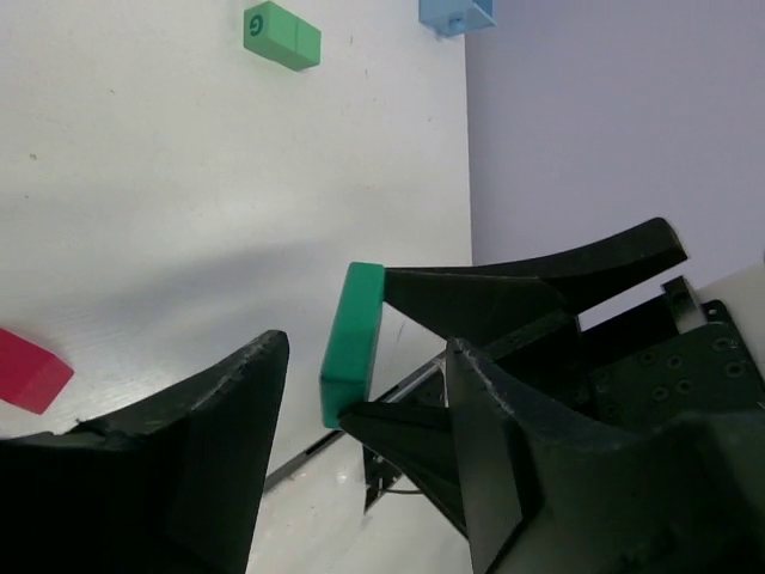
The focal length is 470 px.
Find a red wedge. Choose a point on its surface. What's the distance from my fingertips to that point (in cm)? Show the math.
Where the fingertips would meet: pixel (363, 344), depth ≈ 14.9 cm
Red wedge: pixel (30, 371), depth ≈ 24.2 cm
Forward = object depth - fingertip depth = 24.2 - 14.9 = 9.3 cm
Right of the fingertips ≈ -17.8 cm
Down from the fingertips ≈ 2.5 cm
Straight-line distance = √(forward² + right² + down²) = √(9.3² + (-17.8)² + 2.5²) = 20.2 cm
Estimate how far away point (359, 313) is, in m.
0.168
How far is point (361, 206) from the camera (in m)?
0.516
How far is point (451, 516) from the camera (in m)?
0.164
